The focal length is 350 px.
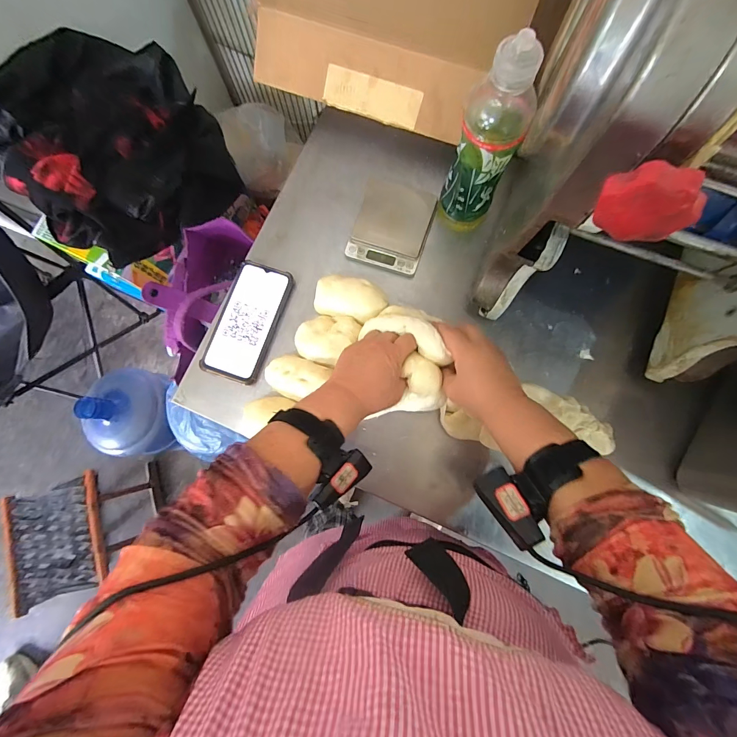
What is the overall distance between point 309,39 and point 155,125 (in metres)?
0.299

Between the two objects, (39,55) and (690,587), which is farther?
(39,55)

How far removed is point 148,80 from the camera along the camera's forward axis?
643 millimetres

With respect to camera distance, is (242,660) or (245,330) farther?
(245,330)

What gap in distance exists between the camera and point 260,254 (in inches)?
20.35

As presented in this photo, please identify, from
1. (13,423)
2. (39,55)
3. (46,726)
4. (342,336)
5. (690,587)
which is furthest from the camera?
(13,423)

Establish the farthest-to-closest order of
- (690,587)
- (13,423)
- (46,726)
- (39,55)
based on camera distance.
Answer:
1. (13,423)
2. (39,55)
3. (690,587)
4. (46,726)

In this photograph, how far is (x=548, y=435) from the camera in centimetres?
32.0

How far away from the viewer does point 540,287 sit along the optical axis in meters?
0.491

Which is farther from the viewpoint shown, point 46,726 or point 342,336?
point 342,336

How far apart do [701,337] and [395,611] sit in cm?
42.7

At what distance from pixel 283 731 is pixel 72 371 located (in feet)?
5.171

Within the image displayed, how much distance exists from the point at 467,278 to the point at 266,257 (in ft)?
0.978

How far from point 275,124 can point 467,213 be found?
1.874ft

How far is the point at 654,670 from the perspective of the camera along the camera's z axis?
0.723 feet

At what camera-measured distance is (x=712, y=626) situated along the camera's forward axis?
207mm

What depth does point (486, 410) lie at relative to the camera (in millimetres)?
362

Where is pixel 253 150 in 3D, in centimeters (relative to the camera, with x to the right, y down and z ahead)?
(-26.7, -50.7, 81.5)

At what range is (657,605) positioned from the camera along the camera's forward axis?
228mm

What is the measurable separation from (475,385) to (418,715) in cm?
27.1

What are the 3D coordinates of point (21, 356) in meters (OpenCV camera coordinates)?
(-0.874, -0.030, 0.883)

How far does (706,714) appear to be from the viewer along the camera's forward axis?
0.184 m

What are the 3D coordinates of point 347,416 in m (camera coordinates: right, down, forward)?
(-0.022, 0.049, 0.359)
